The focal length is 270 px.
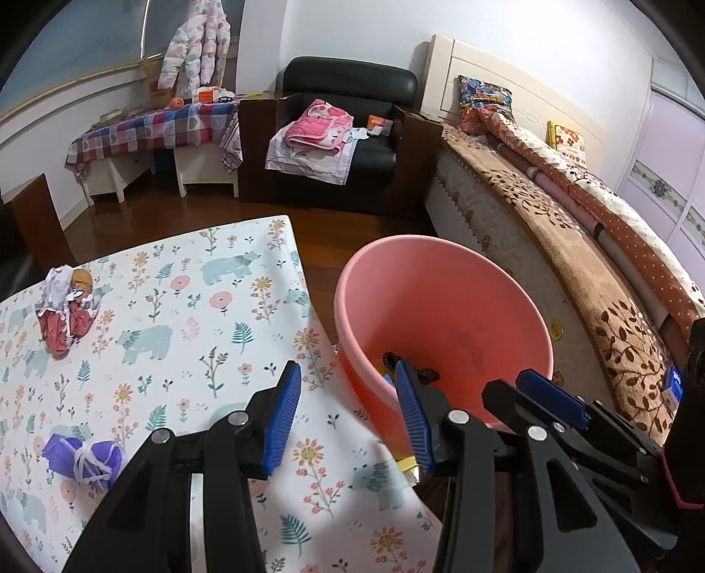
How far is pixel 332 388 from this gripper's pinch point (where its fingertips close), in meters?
0.075

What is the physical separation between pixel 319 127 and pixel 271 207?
1.542ft

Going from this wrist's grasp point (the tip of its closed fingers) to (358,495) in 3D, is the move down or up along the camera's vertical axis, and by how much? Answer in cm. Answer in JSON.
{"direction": "down", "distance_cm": 9.6}

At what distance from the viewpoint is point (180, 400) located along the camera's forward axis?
174 mm

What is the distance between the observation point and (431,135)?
0.997 meters

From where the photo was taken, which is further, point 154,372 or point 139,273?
point 139,273

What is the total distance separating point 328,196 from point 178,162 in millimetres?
871

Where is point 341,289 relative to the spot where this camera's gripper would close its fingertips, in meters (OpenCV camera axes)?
(-0.007, -0.042, 0.089)

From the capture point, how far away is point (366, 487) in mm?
150

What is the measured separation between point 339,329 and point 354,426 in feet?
0.235

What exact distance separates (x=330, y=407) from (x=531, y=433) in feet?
0.490

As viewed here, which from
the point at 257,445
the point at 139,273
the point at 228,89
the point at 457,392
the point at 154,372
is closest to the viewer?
the point at 257,445

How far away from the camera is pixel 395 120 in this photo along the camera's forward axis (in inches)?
45.29

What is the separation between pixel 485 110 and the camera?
107.1cm

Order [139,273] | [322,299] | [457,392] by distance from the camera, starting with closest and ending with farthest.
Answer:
[139,273]
[457,392]
[322,299]

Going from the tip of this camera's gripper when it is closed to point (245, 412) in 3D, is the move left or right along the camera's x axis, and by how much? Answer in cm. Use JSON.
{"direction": "left", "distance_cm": 3.5}

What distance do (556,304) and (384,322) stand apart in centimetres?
38.9

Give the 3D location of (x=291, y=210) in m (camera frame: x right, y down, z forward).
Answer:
(-0.288, -0.437, 1.271)

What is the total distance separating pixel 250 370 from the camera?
20.4 cm

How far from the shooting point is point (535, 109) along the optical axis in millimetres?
1210

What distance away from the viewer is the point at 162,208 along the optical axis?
1.201 m

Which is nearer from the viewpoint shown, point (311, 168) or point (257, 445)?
point (257, 445)

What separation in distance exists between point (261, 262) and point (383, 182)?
1.040 meters

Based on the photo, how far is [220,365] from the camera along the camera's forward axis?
20.2 cm

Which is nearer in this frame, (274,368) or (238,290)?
(274,368)

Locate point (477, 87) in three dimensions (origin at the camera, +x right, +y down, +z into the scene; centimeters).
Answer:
(77.0, -128.1, 113.5)

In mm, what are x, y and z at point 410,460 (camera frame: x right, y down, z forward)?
(89, 238, 343)
